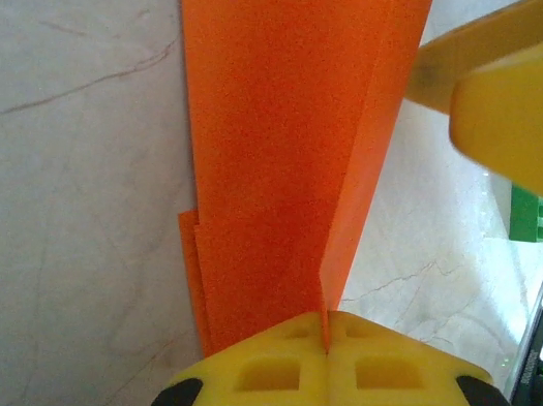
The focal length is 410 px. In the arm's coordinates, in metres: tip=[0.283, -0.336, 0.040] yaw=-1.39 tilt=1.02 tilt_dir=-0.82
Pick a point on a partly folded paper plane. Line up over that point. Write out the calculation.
Partly folded paper plane: at (289, 87)
Going straight down, the gripper lands at: (275, 321)
Offset right in the picture ≈ 0.003 m
Offset up in the picture ≈ 0.059 m
Picture right, in the arm's axes = (cos(yaw), sin(yaw)) = (cos(-1.39), sin(-1.39)) = (0.180, -0.984)
Picture up, in the arm's axes = (-sin(yaw), cos(yaw)) = (0.984, 0.180)
Move = offset right × picture right + offset up × picture up = 0.003 × (0.180, -0.984) + 0.059 × (0.984, 0.180) = (0.059, 0.008) m
Goal = tip + move = (0.283, -0.336) + (0.059, 0.008) = (0.342, -0.328) m
Length of the move = √(0.059² + 0.008²) = 0.060 m
Already lined up (within 0.02 m)? 0.060 ≥ 0.02, so no
